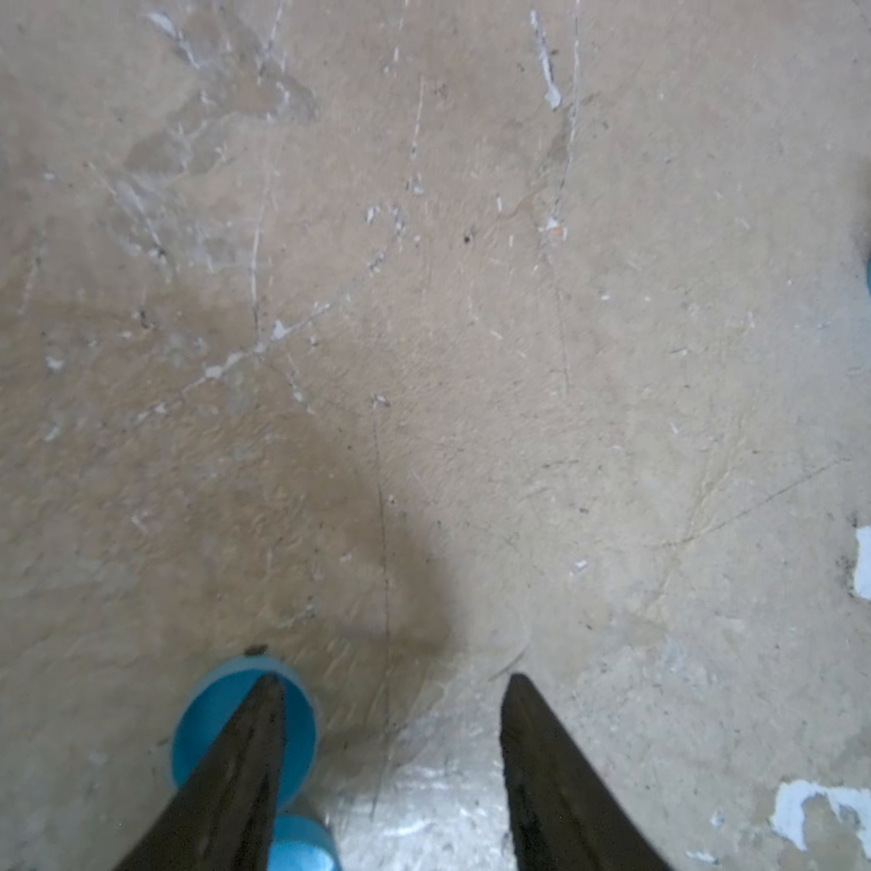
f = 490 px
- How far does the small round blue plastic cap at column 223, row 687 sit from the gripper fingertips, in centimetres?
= 3.4
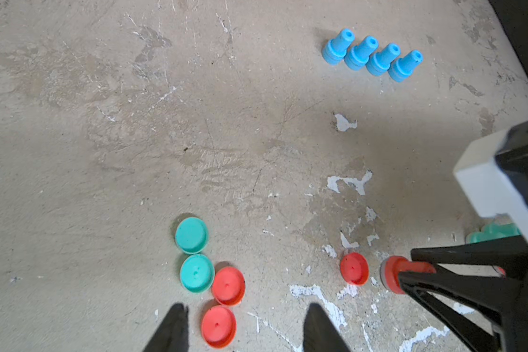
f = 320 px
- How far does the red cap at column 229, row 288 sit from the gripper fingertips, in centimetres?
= 16.6
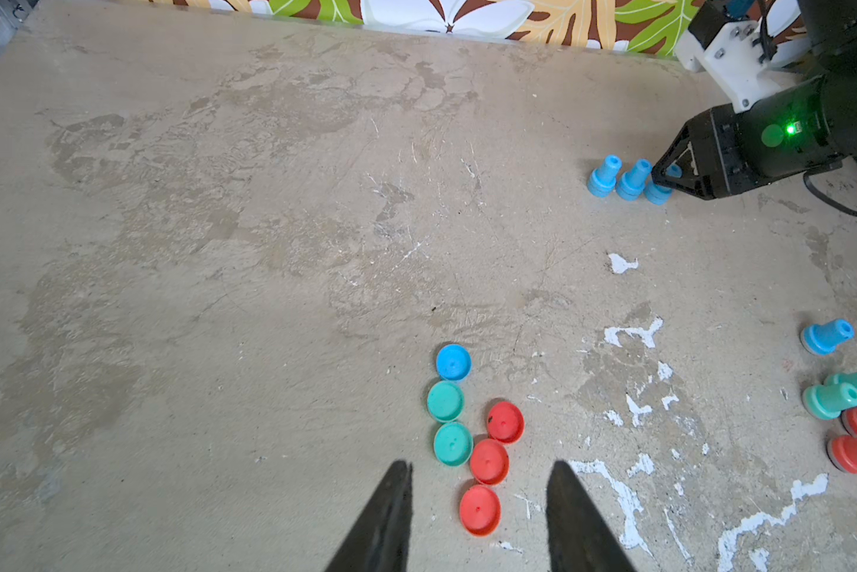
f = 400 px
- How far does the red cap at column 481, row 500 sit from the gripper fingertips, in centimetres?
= 18.7
